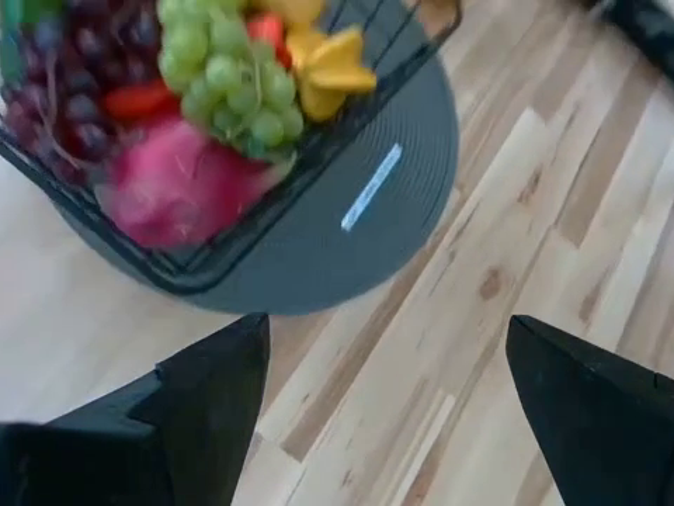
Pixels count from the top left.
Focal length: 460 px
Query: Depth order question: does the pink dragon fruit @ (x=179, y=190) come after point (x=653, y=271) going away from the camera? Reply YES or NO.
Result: NO
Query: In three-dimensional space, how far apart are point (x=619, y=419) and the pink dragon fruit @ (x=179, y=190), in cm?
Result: approximately 25.6 centimetres
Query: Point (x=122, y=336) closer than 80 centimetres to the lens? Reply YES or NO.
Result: YES
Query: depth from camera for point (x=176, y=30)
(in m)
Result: approximately 0.234 metres
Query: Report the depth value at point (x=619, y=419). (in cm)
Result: approximately 6.8 centimetres
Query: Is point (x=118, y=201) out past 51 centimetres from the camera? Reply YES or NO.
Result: NO
